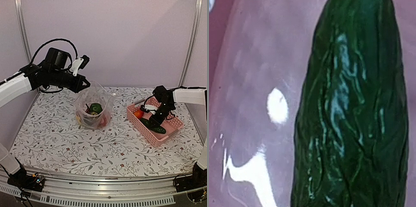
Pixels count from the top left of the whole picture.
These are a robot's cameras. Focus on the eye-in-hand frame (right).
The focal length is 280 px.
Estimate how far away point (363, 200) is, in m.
0.073
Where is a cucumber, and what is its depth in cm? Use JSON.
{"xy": [354, 131], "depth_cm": 7.2}
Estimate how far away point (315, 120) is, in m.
0.075
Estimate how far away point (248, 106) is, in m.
0.112
